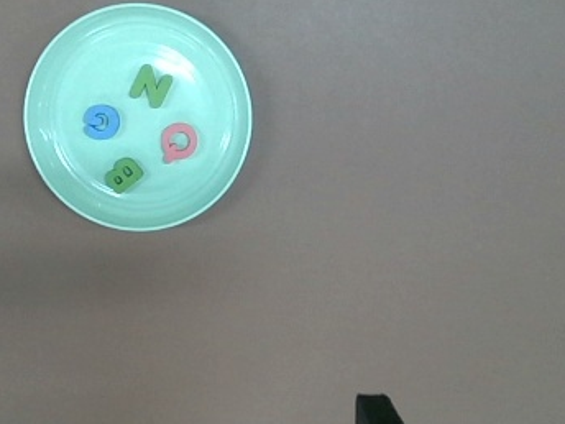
If you measured straight from pixel [324, 142] to pixel [467, 271] with a ruler, what would you get (centimetres)? Reply in plain English. Answer: The 3D distance between pixel [324, 142] and pixel [467, 271] comes to 18.6 cm.
How much distance separates the camera from pixel [324, 142] (centimetres)? Reply in plain English. Answer: The camera is separated from pixel [324, 142] by 58.6 cm.
What depth would a depth sensor at the camera report for pixel [526, 194] (centimetres)? Reply in plain English. Answer: The image puts pixel [526, 194] at a depth of 61.8 cm.
Report the depth value at pixel [46, 398]. Give it in centimetres. Reply in plain English. Answer: From the viewpoint of this photo, pixel [46, 398] is 60.7 cm away.
What's the distance from my viewpoint to pixel [184, 74] (centimetres)? Reply in plain English. Answer: From the viewpoint of this photo, pixel [184, 74] is 55.6 cm away.
